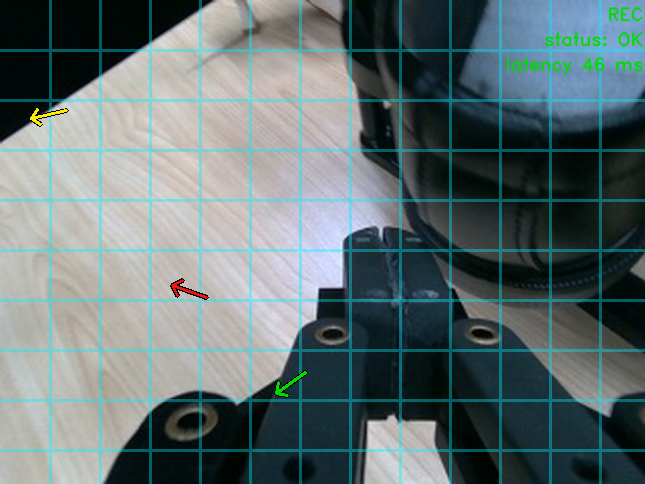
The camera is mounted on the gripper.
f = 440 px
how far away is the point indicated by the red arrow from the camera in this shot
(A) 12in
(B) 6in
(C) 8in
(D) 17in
(A) 12in

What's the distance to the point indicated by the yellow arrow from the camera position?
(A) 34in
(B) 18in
(B) 18in

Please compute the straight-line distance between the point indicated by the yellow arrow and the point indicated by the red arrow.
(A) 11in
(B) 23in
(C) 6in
(A) 11in

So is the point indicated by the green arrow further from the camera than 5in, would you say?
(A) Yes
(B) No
(B) No

